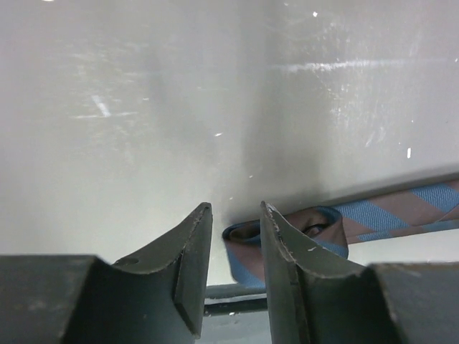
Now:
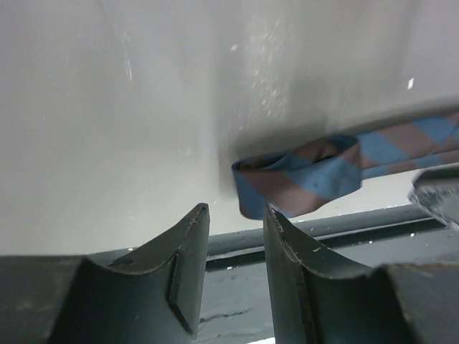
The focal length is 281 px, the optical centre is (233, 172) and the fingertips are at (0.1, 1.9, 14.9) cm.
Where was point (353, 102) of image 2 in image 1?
[344, 173]
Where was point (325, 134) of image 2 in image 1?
[318, 202]
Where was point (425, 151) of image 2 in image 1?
[431, 218]
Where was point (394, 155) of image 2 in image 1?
[392, 223]
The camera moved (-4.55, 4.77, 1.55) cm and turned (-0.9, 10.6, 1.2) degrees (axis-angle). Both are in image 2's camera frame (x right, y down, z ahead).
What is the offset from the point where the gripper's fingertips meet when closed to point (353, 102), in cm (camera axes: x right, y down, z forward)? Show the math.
In image 1: (344, 173)
Lens distortion: small
Corrected for the turn = (344, 173) rotated by (0.9, -10.6, -1.2) degrees = (287, 167)
Parallax in x = 287 - 353 = -66 px
Pixels from centre = 287 - 233 = 54 px
Depth = (focal length * move right - pixels from centre * move ahead) / parallax = (281 * (-4.55) - 54 * 1.55) / (-66) = (-1278.55 - 83.7) / (-66) = -1362.25 / (-66) = 20.6 cm
Right of the camera = (x - centre x) * depth / focal length = (353 - 233) * 20.6 / 281 = 8.8 cm
Down from the camera = (y - centre y) * depth / focal length = (102 - 172) * 20.6 / 281 = -5.1 cm
Offset = (right, down, depth) - fingertips = (8.8, -5.1, 20.6) - (0.1, 1.9, 14.9) = (8.7, -7.0, 5.7) cm
Would closing now pinch that exact spot? no
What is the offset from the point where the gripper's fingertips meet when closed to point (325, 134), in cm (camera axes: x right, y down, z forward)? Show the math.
In image 1: (318, 202)
Lens distortion: small
Corrected for the turn = (318, 202) rotated by (0.9, -10.6, -1.2) degrees = (264, 195)
Parallax in x = 264 - 325 = -61 px
Pixels from centre = 264 - 233 = 31 px
Depth = (focal length * move right - pixels from centre * move ahead) / parallax = (281 * (-4.55) - 31 * 1.55) / (-61) = (-1278.55 - 48.05) / (-61) = -1326.6 / (-61) = 21.7 cm
Right of the camera = (x - centre x) * depth / focal length = (325 - 233) * 21.7 / 281 = 7.1 cm
Down from the camera = (y - centre y) * depth / focal length = (134 - 172) * 21.7 / 281 = -2.9 cm
Offset = (right, down, depth) - fingertips = (7.1, -2.9, 21.7) - (0.1, 1.9, 14.9) = (7.0, -4.8, 6.8) cm
Would closing now pinch that exact spot? no
